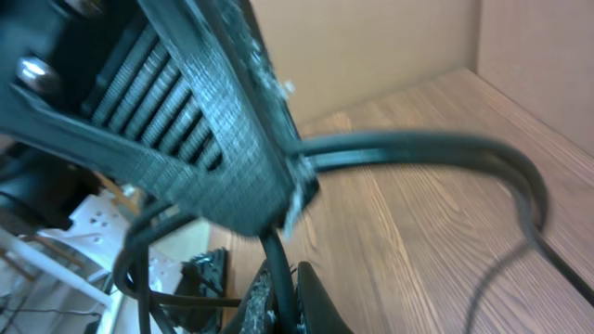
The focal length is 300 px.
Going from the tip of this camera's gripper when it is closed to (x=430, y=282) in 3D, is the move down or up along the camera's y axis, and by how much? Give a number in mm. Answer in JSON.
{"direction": "down", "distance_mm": 157}

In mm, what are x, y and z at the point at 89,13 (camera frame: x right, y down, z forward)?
(-46, -34, 67)

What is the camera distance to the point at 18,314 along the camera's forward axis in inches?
75.39

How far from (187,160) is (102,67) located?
1.26 inches

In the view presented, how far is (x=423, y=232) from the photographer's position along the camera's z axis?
21.96 inches

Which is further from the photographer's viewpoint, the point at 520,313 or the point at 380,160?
the point at 520,313

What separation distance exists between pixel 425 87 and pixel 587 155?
0.421 meters

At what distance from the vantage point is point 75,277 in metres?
1.611

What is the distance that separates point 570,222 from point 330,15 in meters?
0.667

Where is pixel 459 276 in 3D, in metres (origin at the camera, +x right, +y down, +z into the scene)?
(0.267, 0.179, 0.481)

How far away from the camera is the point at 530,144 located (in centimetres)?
61.8

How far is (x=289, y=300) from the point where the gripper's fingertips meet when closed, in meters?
0.024

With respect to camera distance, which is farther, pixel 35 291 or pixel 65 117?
pixel 35 291

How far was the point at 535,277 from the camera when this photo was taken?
0.444 metres

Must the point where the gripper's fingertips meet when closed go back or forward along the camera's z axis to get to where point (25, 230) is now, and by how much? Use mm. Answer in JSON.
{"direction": "forward", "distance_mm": 177}

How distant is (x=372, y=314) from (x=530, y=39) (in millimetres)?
636

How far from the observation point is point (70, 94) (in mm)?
70

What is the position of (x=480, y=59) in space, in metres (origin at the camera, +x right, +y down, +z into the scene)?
(0.509, -0.290, 0.817)

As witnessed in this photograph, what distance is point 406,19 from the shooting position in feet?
2.639

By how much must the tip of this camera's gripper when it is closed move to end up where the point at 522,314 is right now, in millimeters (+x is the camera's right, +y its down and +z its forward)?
(320, 175, 323)

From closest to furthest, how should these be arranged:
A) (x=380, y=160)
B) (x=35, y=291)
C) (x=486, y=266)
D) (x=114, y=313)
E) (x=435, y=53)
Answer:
1. (x=380, y=160)
2. (x=486, y=266)
3. (x=435, y=53)
4. (x=114, y=313)
5. (x=35, y=291)

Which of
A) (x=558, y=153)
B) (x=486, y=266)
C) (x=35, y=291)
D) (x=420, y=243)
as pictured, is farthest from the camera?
(x=35, y=291)

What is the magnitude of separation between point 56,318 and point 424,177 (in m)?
2.207

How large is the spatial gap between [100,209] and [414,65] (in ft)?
2.850

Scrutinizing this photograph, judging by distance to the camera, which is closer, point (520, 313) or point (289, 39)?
point (520, 313)

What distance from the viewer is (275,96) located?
0.229 ft

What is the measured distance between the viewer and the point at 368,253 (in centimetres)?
56.5
